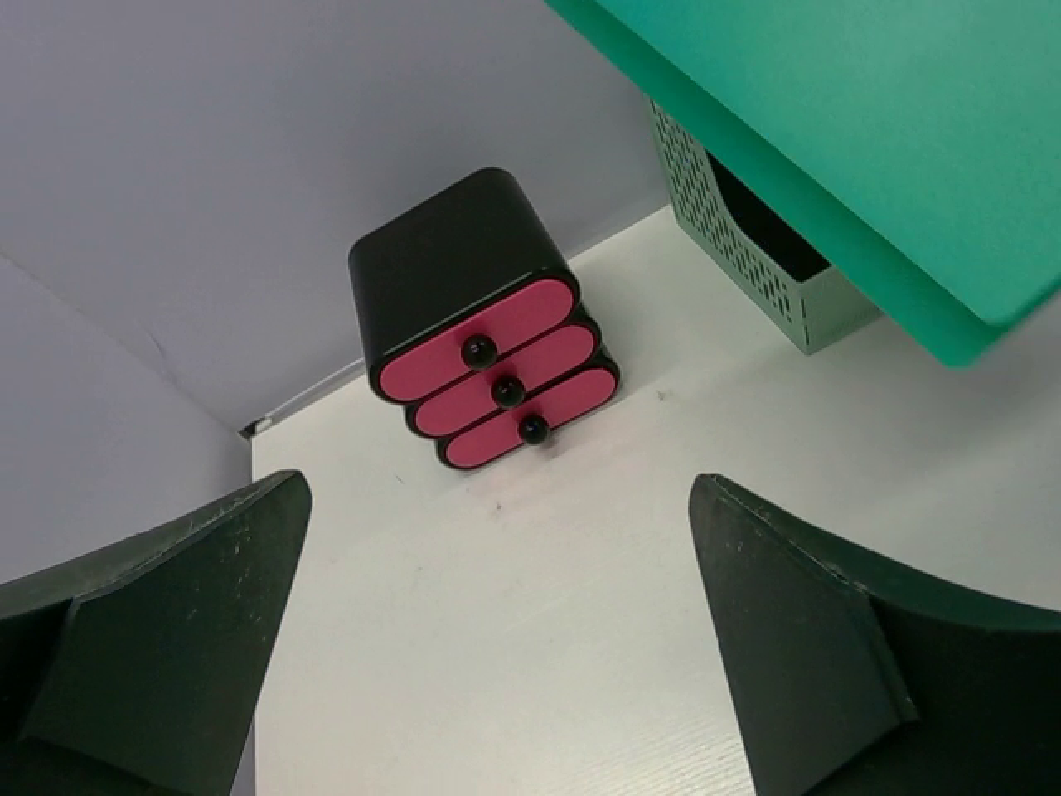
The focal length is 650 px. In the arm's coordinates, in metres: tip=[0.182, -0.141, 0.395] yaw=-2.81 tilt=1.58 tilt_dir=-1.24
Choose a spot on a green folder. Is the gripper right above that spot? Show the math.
Green folder: at (892, 128)
Where the gripper would land: (747, 782)
Offset right in the picture ≈ 0.114 m
Offset up in the picture ≈ 0.092 m
Picture right, in the arm's axes = (cos(yaw), sin(yaw)) = (cos(-2.81), sin(-2.81)) = (-0.946, -0.326)
Picture up, in the arm's axes = (-sin(yaw), cos(yaw)) = (0.326, -0.946)
Move = offset right · picture right + offset up · picture up = 0.114 · (-0.946, -0.326) + 0.092 · (0.326, -0.946) = (-0.078, -0.124) m
Target = tip + move = (0.182, -0.141) + (-0.078, -0.124) = (0.104, -0.265) m
Distance to move = √((-0.078)² + (-0.124)²) = 0.146 m
Lined up (within 0.02 m)? 0.146 ≥ 0.02, so no
